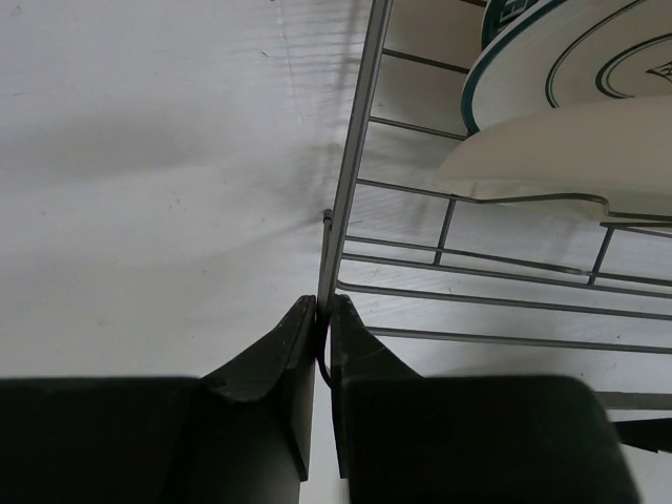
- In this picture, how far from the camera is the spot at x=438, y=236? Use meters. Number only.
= 0.251
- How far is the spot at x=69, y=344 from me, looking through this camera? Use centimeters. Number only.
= 22.5
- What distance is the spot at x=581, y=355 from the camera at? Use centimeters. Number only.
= 31.2
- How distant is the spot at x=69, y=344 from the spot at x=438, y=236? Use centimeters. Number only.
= 22.0
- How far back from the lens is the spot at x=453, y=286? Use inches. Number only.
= 10.4
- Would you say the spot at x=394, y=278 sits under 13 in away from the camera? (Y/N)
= Y.
